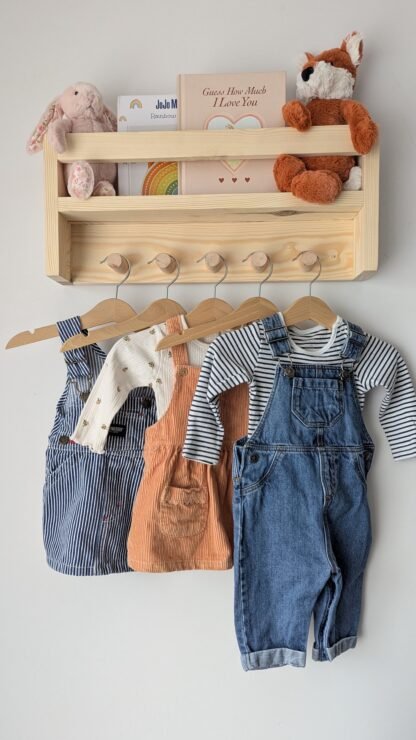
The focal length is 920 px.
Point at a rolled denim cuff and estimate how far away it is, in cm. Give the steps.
Pixel: (273, 659)
Opposite edges: (241, 661), (305, 656)
Size in the image = sqrt((305 - 241)^2 + (661 - 656)^2) = 64 px
Physical size: about 10.1 cm
Distance from the camera = focal length * physical size / size in the image = 920 * 10.1 / 64 = 145.2 cm
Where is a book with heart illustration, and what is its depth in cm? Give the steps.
Pixel: (229, 114)
Opposite edges: (219, 192), (238, 73)
Size in the image = sqrt((238 - 219)^2 + (192 - 73)^2) = 121 px
Physical size: about 18.9 cm
Distance from the camera = focal length * physical size / size in the image = 920 * 18.9 / 121 = 143.7 cm
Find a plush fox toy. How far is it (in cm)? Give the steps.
Pixel: (326, 110)
Opposite edges: (314, 202), (350, 34)
Size in the image = sqrt((350 - 314)^2 + (202 - 34)^2) = 172 px
Physical size: about 26.8 cm
Distance from the camera = focal length * physical size / size in the image = 920 * 26.8 / 172 = 143.3 cm
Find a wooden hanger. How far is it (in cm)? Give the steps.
Pixel: (90, 316)
Opposite edges: (6, 348), (129, 274)
Size in the image = sqrt((129 - 6)^2 + (348 - 274)^2) = 144 px
Physical size: about 23.3 cm
Distance from the camera = focal length * physical size / size in the image = 920 * 23.3 / 144 = 148.9 cm
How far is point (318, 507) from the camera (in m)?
1.431
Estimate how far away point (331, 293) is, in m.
1.555
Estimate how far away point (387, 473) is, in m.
1.559
